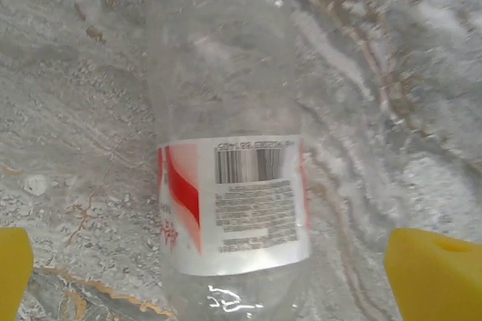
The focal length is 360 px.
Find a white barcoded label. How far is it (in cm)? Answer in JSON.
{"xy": [233, 211], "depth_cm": 12.7}
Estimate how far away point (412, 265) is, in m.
0.082
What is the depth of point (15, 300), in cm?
8.7
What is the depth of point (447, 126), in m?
0.223
